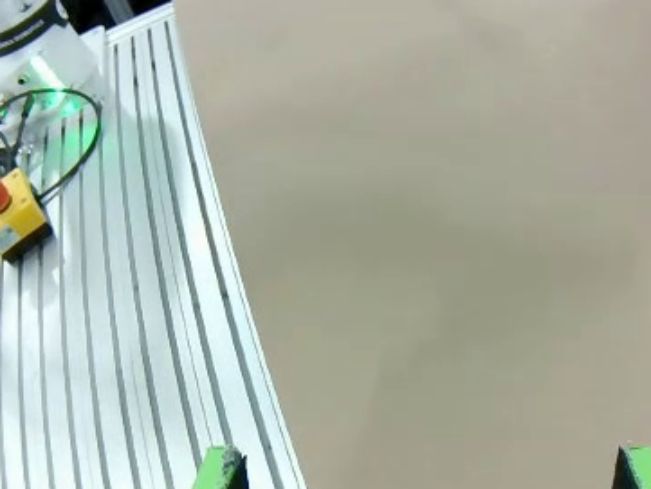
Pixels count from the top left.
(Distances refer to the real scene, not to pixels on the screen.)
The distance of the spot at pixel x=462, y=266 from the spot at pixel x=572, y=486 is about 6.0 inches.
Looking at the spot at pixel x=231, y=51 and the spot at pixel x=572, y=486, what sits nearer the lens is the spot at pixel x=572, y=486.
The spot at pixel x=550, y=415 has a depth from the camera of 12.6 inches.
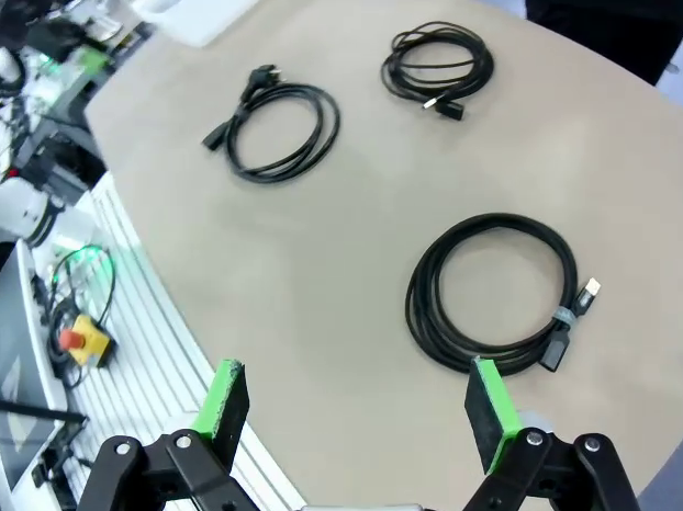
The distance of the spot at pixel x=190, y=373 from the spot at pixel x=439, y=67 is about 22.6 inches.
Looking at the spot at pixel x=372, y=97 and the spot at pixel x=3, y=262, what sits nearer the lens is the spot at pixel x=372, y=97.
The spot at pixel x=460, y=184 has a depth from the camera of 15.2 inches.
